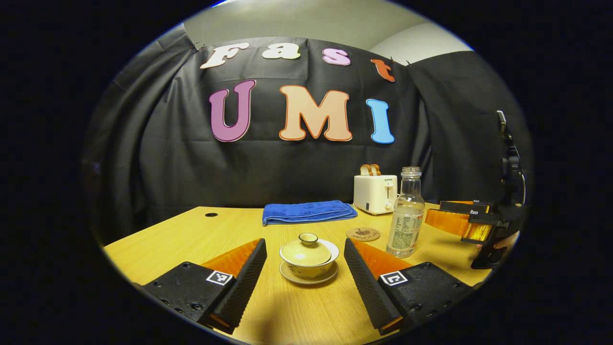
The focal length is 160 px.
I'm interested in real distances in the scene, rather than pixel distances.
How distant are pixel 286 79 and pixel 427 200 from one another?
3.815 ft

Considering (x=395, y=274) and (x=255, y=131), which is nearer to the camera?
(x=395, y=274)

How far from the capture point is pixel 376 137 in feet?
2.282

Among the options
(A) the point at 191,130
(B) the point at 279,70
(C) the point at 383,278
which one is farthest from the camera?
(B) the point at 279,70

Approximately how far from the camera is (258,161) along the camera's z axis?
0.653 metres

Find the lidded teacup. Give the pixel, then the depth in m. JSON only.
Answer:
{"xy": [309, 261], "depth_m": 0.158}

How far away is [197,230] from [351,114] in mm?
827

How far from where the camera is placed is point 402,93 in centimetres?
69.7

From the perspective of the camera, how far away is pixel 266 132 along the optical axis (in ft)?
2.113

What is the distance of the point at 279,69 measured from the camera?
0.628 meters

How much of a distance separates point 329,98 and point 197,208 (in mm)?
881

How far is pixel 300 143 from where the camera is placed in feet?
2.177

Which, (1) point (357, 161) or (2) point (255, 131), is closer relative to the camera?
(2) point (255, 131)

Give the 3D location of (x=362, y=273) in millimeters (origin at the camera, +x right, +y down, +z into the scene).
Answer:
(41, 81, 83)

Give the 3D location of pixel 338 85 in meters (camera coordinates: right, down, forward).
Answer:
(0.171, -0.532, 0.664)

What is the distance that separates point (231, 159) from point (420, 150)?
103.0 cm

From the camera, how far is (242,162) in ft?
2.121

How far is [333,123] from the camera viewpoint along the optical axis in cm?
66.8
